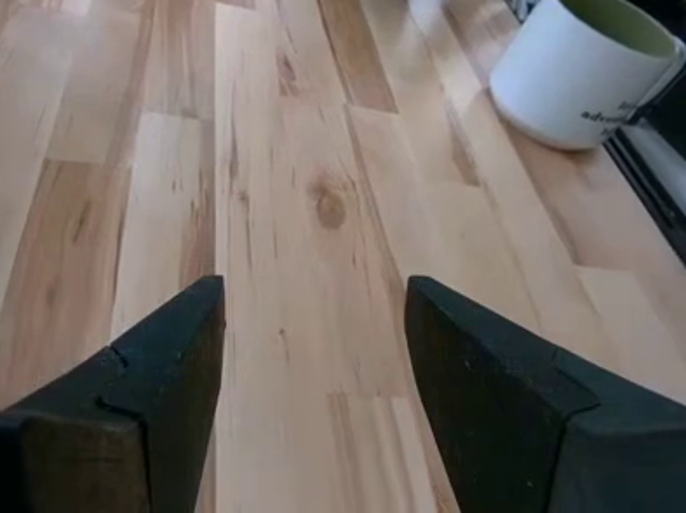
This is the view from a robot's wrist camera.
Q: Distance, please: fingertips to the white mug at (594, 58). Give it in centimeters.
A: 34.7 cm
